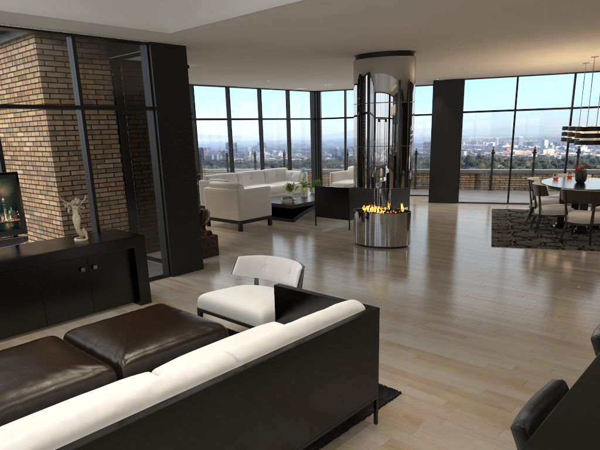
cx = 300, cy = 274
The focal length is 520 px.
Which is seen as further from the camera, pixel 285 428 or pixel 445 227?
pixel 445 227

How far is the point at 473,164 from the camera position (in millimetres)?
11811

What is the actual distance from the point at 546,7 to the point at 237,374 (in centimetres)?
449

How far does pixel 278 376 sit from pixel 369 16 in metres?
3.80

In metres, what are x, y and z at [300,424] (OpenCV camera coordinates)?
(0.00, 0.75, 2.58)

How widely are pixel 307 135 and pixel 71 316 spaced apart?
33.1ft

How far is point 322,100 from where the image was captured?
1383cm

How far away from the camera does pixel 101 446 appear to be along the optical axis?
5.80 feet

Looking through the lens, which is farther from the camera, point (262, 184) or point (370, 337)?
point (262, 184)

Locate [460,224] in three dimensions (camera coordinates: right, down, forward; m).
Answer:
(2.94, -0.93, 9.50)

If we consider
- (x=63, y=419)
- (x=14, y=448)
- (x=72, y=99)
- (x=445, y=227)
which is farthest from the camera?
(x=445, y=227)

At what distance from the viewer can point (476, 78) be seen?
444 inches

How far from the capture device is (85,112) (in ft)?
18.0

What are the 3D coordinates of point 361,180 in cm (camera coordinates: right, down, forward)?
(90, -138, 763)

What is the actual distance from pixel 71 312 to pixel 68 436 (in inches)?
140

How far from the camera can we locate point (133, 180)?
602 centimetres

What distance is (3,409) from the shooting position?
2601mm

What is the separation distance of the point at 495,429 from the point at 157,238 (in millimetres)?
4620

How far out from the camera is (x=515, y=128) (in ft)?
37.1

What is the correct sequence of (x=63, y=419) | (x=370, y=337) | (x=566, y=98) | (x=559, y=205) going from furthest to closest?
(x=566, y=98)
(x=559, y=205)
(x=370, y=337)
(x=63, y=419)

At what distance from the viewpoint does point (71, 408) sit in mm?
2412

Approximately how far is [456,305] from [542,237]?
3824 millimetres

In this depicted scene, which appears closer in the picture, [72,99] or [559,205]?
[72,99]
